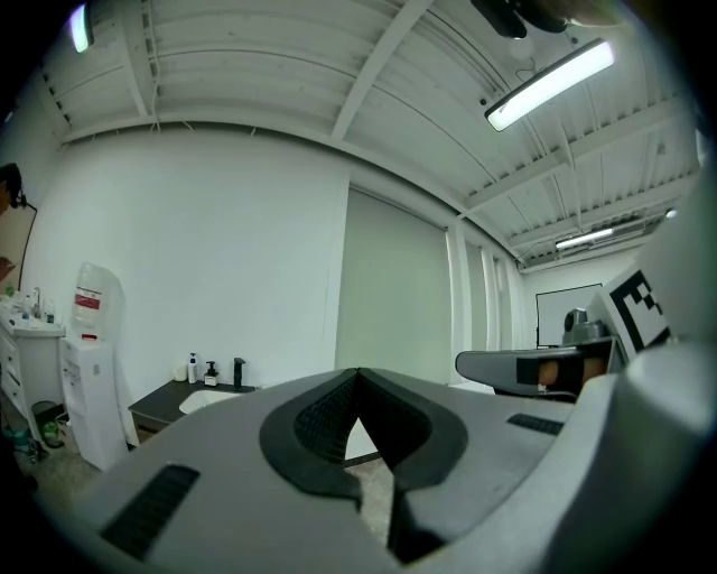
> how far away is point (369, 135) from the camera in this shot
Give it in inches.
Approx. 51.8 inches
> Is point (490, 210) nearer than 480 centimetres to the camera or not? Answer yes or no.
Yes
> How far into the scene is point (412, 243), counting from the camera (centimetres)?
Approx. 185.4 centimetres
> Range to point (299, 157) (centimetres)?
Approx. 123.9 centimetres
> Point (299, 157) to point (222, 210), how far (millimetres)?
Approx. 809 millimetres
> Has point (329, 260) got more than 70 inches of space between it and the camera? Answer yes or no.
No
